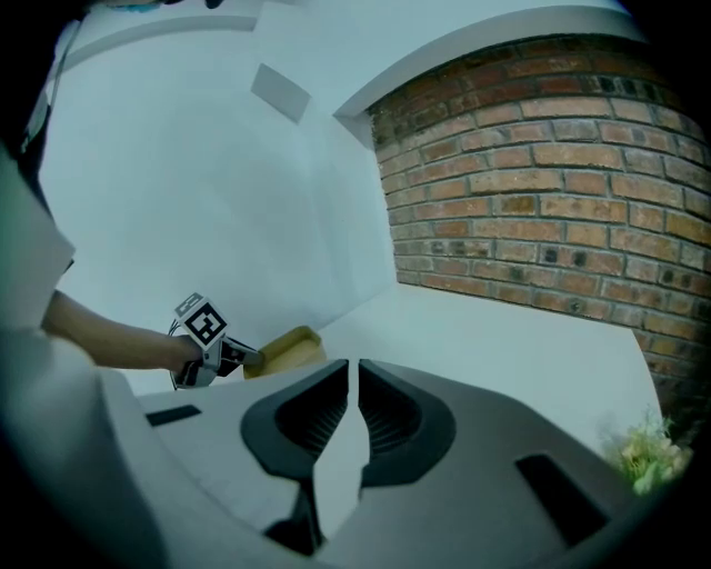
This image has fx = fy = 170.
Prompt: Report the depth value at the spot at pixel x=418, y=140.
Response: approx. 40.2 centimeters

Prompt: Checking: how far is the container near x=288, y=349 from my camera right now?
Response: approx. 36.6 centimeters

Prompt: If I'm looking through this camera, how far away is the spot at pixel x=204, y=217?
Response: approx. 37.4 centimeters

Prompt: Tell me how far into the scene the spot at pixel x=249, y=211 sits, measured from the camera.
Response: approx. 45.0 centimeters

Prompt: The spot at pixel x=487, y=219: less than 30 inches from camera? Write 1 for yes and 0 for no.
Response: 1

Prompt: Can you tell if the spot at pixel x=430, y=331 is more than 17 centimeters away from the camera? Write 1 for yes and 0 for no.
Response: 1

